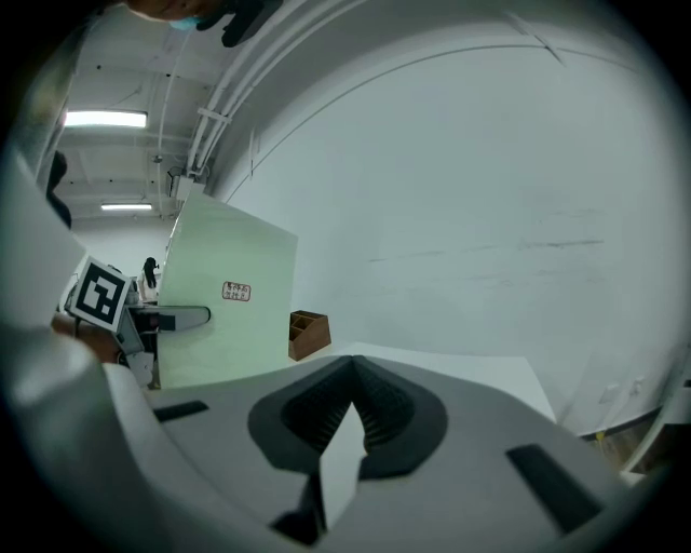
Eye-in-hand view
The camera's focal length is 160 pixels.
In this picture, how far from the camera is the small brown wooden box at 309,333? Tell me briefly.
From the lens, the small brown wooden box at 309,333 is about 52.2 centimeters away.

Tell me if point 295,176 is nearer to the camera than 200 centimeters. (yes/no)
Yes.

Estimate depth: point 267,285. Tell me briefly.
The camera sees point 267,285 at a depth of 29.2 centimeters.

